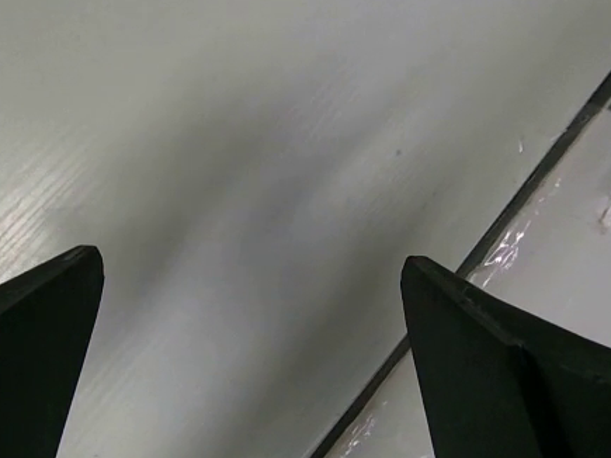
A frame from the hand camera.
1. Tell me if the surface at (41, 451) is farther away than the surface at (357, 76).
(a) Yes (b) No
b
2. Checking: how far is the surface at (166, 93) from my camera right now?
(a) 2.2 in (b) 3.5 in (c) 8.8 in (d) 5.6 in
c
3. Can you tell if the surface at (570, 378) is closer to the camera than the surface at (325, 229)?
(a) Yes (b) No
a
